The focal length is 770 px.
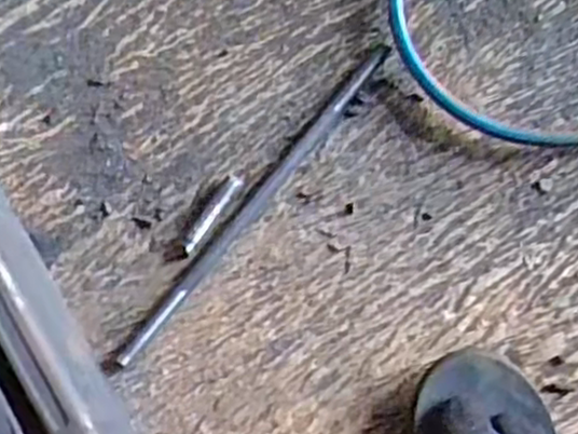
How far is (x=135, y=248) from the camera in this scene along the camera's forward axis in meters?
0.561

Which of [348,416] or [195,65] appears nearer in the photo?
[348,416]

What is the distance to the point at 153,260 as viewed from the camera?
55.8cm

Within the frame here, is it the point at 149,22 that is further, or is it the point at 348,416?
the point at 149,22

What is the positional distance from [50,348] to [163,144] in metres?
0.173

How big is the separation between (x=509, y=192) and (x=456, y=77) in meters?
0.096

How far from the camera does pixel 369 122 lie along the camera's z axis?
57.5cm

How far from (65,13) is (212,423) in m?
0.331

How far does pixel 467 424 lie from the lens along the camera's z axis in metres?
0.491

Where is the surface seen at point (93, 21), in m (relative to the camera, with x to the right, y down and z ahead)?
(-0.151, -0.151, 0.599)

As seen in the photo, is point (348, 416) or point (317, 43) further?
point (317, 43)

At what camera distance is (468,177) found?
0.565 metres

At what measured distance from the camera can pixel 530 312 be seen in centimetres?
54.6

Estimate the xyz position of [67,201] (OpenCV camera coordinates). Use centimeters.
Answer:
(-16.3, -1.2, 57.1)

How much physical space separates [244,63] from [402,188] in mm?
154

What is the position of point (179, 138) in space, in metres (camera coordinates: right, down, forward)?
(-0.082, -0.058, 0.579)

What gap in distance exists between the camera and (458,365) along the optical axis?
51.0 centimetres

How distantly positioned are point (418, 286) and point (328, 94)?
15.8 cm

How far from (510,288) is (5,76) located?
0.408 metres

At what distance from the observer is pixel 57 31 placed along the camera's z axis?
59.9 cm

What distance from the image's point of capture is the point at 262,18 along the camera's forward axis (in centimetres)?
59.9
